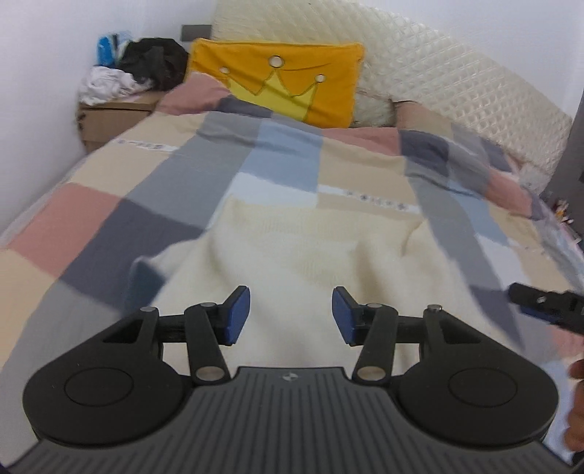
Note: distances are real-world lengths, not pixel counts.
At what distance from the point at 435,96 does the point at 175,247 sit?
1095 mm

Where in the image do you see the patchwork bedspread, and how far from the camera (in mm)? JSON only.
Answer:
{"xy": [109, 218], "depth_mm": 362}

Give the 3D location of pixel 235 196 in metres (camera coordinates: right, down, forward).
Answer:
(-0.099, -0.059, 0.470)

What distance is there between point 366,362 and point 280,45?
1.034 meters

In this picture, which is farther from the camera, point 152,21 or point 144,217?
point 152,21

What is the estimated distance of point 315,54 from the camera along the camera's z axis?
0.815 meters

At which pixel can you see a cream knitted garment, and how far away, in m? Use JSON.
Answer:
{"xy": [303, 251], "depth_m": 0.385}

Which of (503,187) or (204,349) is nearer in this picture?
(204,349)

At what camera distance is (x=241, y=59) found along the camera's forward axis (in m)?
0.825

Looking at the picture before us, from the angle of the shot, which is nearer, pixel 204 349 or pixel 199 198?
pixel 204 349

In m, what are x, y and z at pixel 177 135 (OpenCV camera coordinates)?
(-0.291, -0.242, 0.629)

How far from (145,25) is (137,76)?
0.454 metres

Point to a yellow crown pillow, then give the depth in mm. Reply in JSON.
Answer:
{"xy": [284, 84], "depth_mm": 840}

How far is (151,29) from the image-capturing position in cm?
95.5

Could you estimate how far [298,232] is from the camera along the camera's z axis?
42.9 cm

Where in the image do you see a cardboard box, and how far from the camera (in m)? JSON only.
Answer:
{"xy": [113, 116], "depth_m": 0.803}

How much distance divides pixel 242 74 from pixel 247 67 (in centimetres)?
3.4

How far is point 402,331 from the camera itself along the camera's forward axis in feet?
0.297

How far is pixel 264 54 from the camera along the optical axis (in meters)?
0.825

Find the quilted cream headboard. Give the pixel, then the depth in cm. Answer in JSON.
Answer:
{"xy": [438, 73], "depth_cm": 86.1}

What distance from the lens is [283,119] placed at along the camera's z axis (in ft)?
2.421

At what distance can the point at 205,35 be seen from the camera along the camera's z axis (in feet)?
3.186
